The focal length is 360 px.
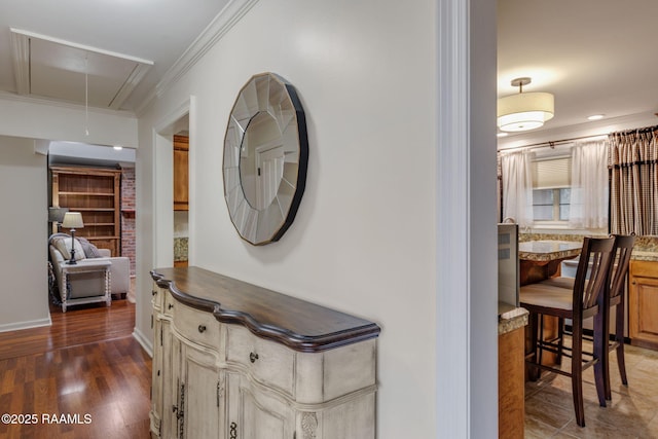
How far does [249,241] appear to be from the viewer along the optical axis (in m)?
1.91

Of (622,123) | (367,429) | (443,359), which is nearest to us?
(443,359)

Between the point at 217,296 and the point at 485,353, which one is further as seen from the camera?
the point at 217,296

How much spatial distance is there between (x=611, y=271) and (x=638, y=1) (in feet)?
5.31

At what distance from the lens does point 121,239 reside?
27.8 feet

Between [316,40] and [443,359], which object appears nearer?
[443,359]

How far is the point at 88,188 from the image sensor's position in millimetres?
8258

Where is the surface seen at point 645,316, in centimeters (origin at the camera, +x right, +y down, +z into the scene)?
(325, 99, 375)

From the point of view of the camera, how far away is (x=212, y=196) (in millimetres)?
2402

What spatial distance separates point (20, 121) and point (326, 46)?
12.2ft

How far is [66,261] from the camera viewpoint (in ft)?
17.6

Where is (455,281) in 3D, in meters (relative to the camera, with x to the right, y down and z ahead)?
(0.34, 0.17, 0.99)

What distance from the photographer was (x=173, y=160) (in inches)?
139

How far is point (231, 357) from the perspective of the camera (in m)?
1.40

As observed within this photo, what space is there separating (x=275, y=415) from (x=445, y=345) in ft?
1.97

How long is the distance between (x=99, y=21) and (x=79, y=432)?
2527mm

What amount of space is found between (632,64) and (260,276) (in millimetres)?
3221

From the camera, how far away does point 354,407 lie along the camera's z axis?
115cm

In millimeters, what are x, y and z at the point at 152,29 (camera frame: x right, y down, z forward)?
(-1105, -1192, 2283)

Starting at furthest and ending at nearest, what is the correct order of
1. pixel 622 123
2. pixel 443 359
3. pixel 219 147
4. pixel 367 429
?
pixel 622 123 → pixel 219 147 → pixel 367 429 → pixel 443 359

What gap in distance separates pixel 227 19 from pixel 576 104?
3.57 m

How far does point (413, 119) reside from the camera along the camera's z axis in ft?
3.62

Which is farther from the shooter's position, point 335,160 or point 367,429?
point 335,160
